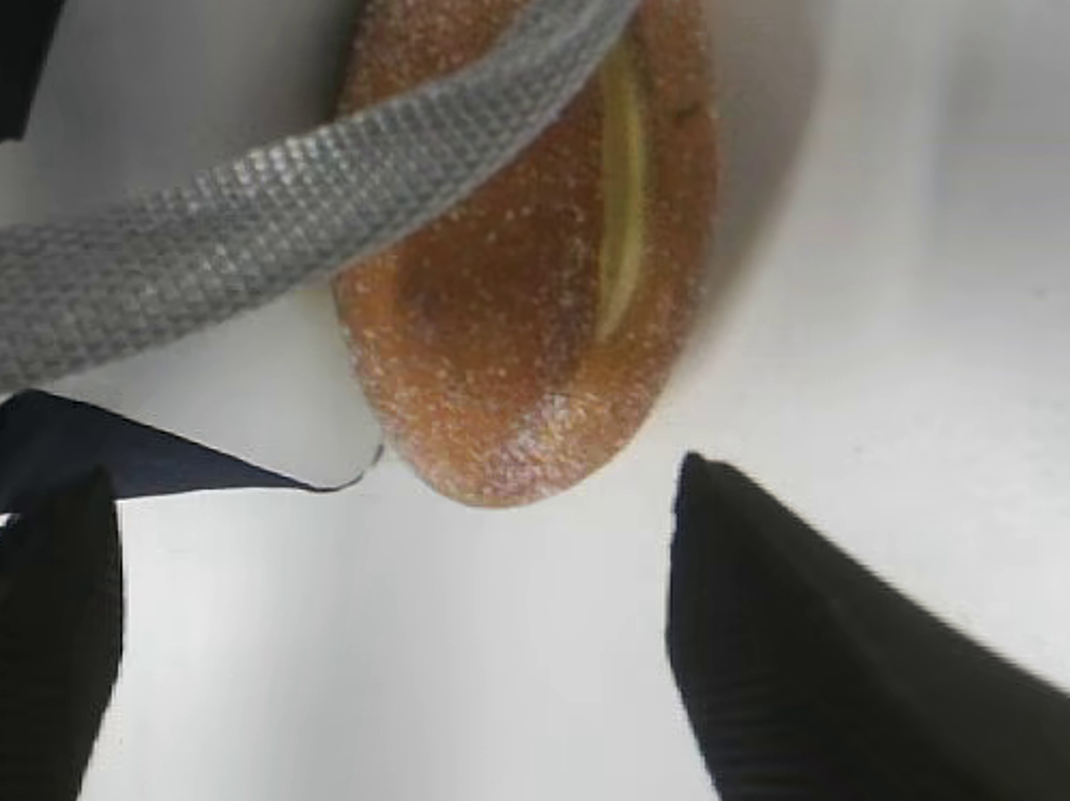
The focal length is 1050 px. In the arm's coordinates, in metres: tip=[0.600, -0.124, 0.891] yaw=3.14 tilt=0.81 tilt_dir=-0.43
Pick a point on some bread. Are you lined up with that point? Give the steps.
Bread: pixel (518, 331)
Spot straight below the gripper: (760, 407)
Gap right in the image ≈ -0.013 m
Gap up in the image ≈ 0.019 m
Image right, in the arm's axes = (cos(yaw), sin(yaw)) = (cos(3.14), sin(3.14)) = (-1.000, 0.002)
Image up, in the arm's axes = (-sin(yaw), cos(yaw)) = (-0.002, -1.000)
Move = gap right × image right + gap up × image up = -0.013 × (-1.000, 0.002) + 0.019 × (-0.002, -1.000) = (0.013, -0.019) m
New position = tip + move = (0.600, -0.124) + (0.013, -0.019) = (0.613, -0.143) m
Distance to move = √(0.013² + (-0.019)²) = 0.023 m
Lined up (within 0.02 m)? 0.023 ≥ 0.02, so no
